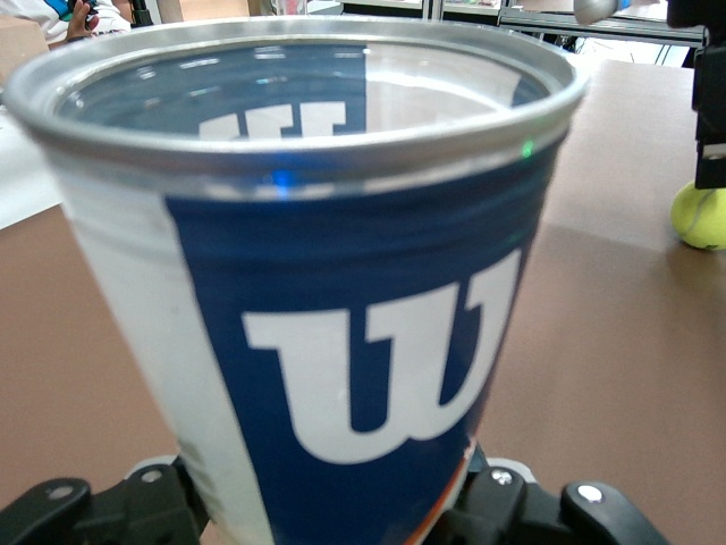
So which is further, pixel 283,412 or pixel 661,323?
pixel 661,323

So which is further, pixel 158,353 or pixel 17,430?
pixel 17,430

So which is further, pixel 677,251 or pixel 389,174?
pixel 677,251

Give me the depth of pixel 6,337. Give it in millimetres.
300

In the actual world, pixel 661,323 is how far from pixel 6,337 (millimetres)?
464

